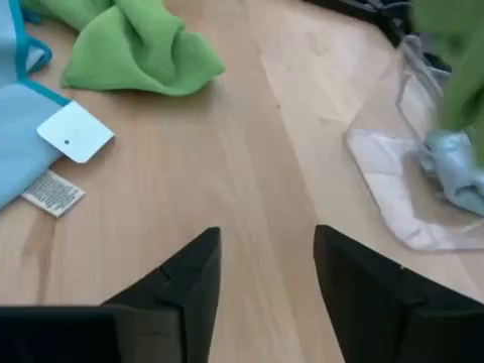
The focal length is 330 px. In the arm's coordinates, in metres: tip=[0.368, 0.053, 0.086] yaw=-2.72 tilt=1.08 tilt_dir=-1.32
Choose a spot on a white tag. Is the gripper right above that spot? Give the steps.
White tag: at (73, 132)
Spot straight below the gripper: (198, 324)
Gap right in the picture ≈ -0.097 m
Gap up in the picture ≈ 0.107 m
Picture right, in the arm's axes = (cos(yaw), sin(yaw)) = (cos(-2.72), sin(-2.72)) = (-0.912, -0.409)
Picture up, in the arm's axes = (-sin(yaw), cos(yaw)) = (0.409, -0.912)
Move = gap right × picture right + gap up × picture up = -0.097 × (-0.912, -0.409) + 0.107 × (0.409, -0.912) = (0.132, -0.058) m
Target = tip + move = (0.368, 0.053) + (0.132, -0.058) = (0.500, -0.005) m
Length of the move = √(0.132² + (-0.058)²) = 0.144 m
Lined up (within 0.02 m)? 0.144 ≥ 0.02, so no
